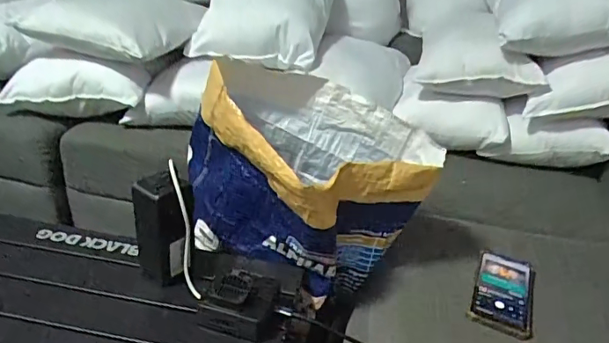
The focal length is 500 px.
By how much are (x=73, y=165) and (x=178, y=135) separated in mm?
237

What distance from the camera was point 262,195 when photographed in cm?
64.8

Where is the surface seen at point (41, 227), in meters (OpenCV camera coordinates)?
(-0.369, 0.078, 0.697)

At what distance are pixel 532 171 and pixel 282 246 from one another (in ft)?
2.31

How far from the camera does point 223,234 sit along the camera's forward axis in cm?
68.7

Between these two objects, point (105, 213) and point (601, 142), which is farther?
point (105, 213)

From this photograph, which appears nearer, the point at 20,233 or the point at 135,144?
the point at 20,233

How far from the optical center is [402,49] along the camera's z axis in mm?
1375

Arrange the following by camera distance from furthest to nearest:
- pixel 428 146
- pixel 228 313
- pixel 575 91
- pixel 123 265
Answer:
pixel 575 91 → pixel 428 146 → pixel 123 265 → pixel 228 313

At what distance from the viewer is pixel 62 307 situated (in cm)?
57.1

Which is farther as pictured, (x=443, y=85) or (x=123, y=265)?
(x=443, y=85)

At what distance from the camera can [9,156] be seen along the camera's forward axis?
3.692 ft

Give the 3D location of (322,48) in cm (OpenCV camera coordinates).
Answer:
(4.8, -32.9, 132.9)

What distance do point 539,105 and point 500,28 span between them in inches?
7.09

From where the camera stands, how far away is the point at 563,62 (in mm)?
1003

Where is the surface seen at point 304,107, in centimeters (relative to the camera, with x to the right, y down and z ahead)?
(-0.1, -9.9, 77.0)

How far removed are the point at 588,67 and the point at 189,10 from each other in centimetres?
94.5

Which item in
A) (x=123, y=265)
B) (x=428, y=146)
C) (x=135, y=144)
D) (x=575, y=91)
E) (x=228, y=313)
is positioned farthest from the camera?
(x=135, y=144)

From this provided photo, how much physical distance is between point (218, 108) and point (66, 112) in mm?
645

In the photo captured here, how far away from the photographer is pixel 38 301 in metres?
0.58

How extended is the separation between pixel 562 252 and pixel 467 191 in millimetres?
267

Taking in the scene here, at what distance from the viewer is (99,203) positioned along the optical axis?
1160mm

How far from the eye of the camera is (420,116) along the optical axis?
1.16 meters
